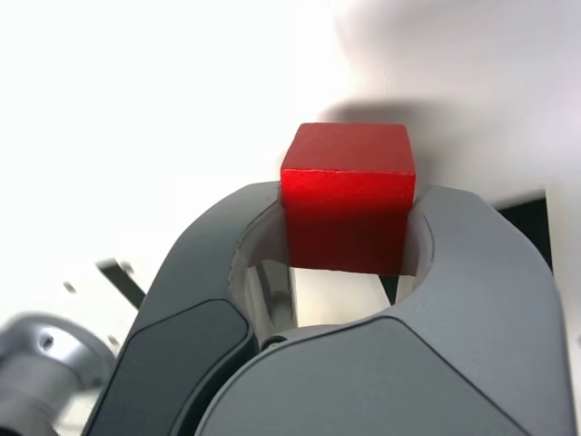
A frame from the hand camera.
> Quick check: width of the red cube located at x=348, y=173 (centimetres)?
3.8
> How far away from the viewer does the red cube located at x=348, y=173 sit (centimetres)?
9.9
